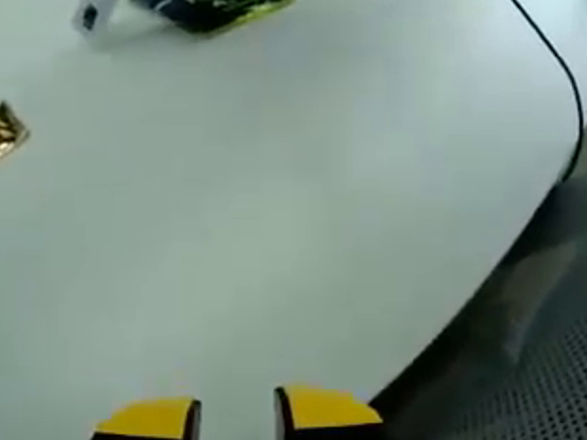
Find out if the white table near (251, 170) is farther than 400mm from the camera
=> No.
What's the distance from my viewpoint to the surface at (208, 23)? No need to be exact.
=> About 309mm.
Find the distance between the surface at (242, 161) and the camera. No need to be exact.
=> About 224mm.
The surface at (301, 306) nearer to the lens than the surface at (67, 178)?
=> Yes.
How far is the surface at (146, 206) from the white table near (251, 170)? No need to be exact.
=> About 61mm.
